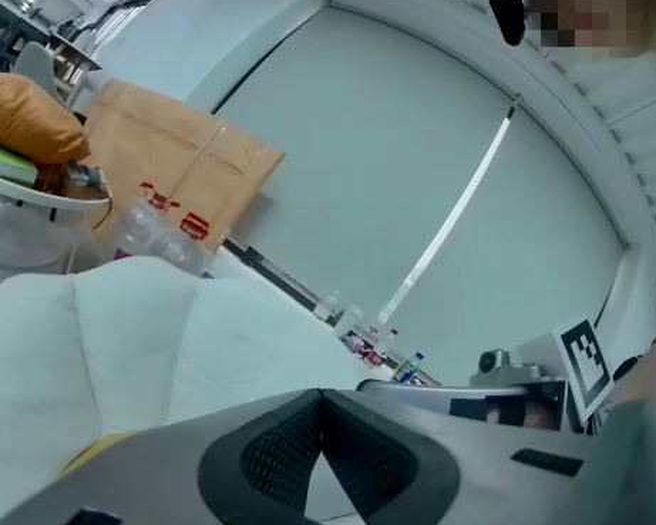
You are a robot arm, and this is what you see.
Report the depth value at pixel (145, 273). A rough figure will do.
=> Maybe 14 in.
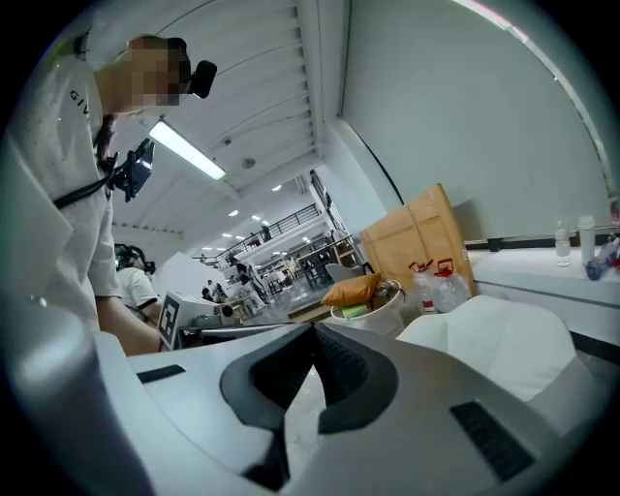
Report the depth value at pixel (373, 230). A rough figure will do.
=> Maybe 86 in.
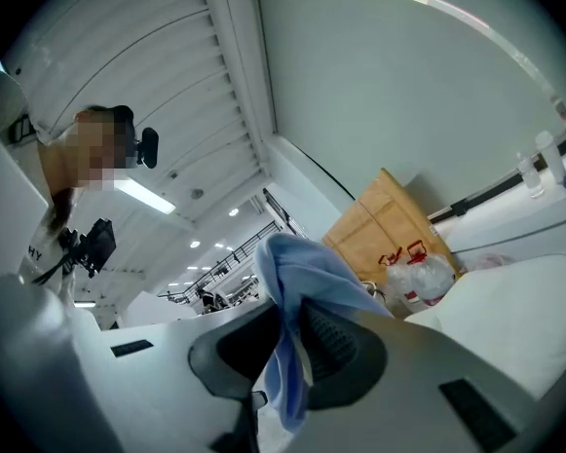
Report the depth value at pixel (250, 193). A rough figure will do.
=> Maybe 125 in.
